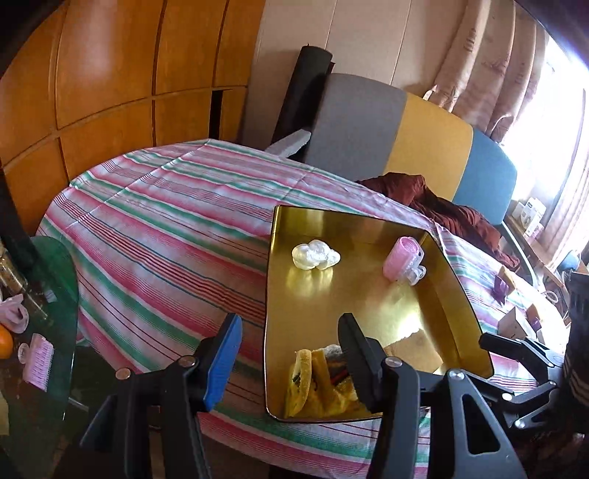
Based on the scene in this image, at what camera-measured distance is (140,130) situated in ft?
1.89

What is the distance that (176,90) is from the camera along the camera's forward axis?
626 mm

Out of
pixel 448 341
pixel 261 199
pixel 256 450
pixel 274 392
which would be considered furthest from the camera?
pixel 261 199

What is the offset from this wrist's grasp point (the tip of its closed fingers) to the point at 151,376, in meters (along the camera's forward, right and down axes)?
(-0.063, -0.054, 0.012)

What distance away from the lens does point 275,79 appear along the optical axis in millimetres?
1045

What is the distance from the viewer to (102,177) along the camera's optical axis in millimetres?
412

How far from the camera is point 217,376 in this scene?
2.99 inches

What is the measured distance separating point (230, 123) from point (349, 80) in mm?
683

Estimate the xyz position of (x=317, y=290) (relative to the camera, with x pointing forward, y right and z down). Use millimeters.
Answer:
(290, 37, 43)

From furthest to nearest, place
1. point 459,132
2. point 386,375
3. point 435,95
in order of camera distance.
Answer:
point 435,95
point 459,132
point 386,375

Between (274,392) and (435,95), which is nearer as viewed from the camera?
(274,392)

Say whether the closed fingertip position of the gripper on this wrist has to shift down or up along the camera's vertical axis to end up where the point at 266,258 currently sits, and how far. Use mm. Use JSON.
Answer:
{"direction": "up", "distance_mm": 34}

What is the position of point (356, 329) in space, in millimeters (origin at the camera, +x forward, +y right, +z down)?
(100, 31, 34)

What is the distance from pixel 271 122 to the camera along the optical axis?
123.3cm

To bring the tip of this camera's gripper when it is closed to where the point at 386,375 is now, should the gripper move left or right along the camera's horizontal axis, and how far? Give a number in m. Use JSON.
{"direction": "right", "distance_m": 0.036}

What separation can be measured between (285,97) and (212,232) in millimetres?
1026

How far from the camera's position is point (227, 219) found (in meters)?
0.37

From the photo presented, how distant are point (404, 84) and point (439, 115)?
1.048ft

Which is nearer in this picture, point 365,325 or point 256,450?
point 256,450

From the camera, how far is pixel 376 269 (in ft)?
1.10

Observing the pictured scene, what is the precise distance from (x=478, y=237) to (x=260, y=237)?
0.68m

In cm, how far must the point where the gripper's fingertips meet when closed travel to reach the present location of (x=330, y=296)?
16.4

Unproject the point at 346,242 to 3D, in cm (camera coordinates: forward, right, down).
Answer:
(36.8, 9.6, -2.5)

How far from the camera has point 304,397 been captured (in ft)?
0.50

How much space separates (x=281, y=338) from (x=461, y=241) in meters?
0.55

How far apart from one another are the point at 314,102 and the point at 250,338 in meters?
1.13

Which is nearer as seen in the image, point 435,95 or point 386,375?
point 386,375
